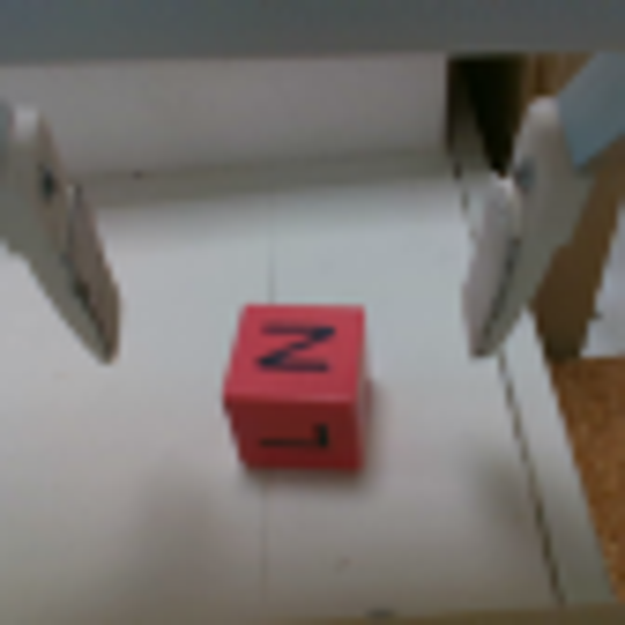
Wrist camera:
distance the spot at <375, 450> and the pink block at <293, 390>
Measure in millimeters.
roughly 39 mm

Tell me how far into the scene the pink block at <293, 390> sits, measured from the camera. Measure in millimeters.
roughly 208 mm

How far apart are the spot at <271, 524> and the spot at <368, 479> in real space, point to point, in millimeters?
roughly 30 mm

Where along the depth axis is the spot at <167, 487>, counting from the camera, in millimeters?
roughly 230 mm

